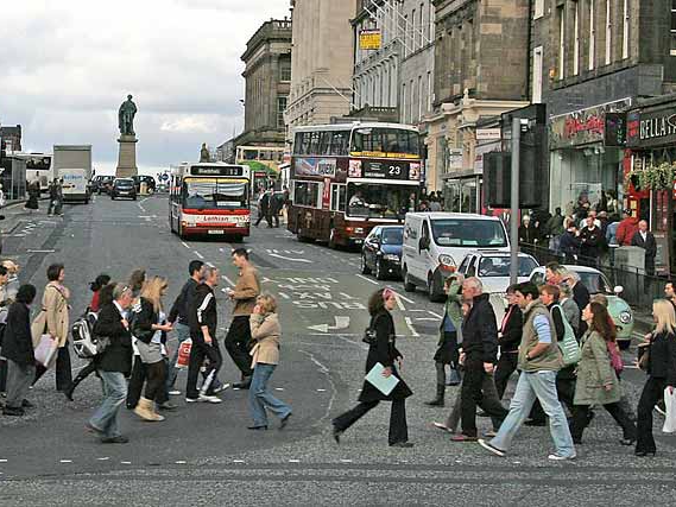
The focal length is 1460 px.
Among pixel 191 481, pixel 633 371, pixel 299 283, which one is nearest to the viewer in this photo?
pixel 191 481

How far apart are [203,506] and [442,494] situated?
2.01m

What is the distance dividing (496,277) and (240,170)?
23396mm

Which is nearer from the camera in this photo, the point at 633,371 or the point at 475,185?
the point at 633,371

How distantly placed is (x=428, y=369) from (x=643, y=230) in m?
10.9

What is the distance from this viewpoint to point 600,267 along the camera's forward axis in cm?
2972

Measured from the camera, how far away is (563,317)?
14.7 m

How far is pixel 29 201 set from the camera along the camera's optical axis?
3144 inches

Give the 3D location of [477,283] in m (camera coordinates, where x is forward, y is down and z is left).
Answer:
(15.11, 0.31, -1.44)

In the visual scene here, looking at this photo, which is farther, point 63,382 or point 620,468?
point 63,382

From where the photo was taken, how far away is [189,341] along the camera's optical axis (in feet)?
57.3

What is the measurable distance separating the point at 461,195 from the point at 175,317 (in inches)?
1544

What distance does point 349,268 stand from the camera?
1647 inches

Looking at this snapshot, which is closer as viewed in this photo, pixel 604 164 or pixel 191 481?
pixel 191 481

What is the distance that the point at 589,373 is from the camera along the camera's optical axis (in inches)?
573

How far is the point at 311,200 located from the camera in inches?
2110

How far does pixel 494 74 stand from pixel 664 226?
24295 mm

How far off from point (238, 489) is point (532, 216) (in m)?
29.1

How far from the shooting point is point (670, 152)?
1433 inches

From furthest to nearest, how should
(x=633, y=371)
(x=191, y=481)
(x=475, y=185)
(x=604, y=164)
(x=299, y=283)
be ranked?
(x=475, y=185) → (x=604, y=164) → (x=299, y=283) → (x=633, y=371) → (x=191, y=481)

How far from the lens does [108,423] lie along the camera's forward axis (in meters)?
14.3

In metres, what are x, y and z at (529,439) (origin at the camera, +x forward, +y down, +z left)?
(15.24, 1.94, -1.99)

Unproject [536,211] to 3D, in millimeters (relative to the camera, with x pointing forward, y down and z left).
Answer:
(41092, -1167, -5569)
